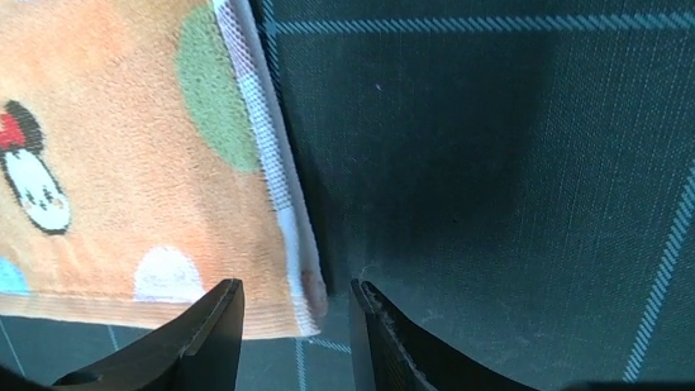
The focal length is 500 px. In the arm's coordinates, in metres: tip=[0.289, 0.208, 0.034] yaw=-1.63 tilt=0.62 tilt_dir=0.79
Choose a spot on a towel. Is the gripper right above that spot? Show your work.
Towel: pixel (94, 161)
Going straight down, the gripper lands at: (316, 270)
Offset right in the picture ~ -0.090 m
Offset up in the picture ~ 0.023 m
Picture right, in the arm's axes = (cos(yaw), sin(yaw)) = (cos(-1.63), sin(-1.63)) = (-0.059, -0.998)
Picture up, in the arm's axes = (-sin(yaw), cos(yaw)) = (0.998, -0.059)
Move = offset right * picture right + offset up * picture up = -0.090 * (-0.059, -0.998) + 0.023 * (0.998, -0.059) = (0.028, 0.088) m
New position = tip + move = (0.289, 0.208) + (0.028, 0.088) = (0.317, 0.296) m
Length of the move = sqrt(0.028**2 + 0.088**2) = 0.092 m
Lined up (within 0.02 m)? 0.092 >= 0.02, so no
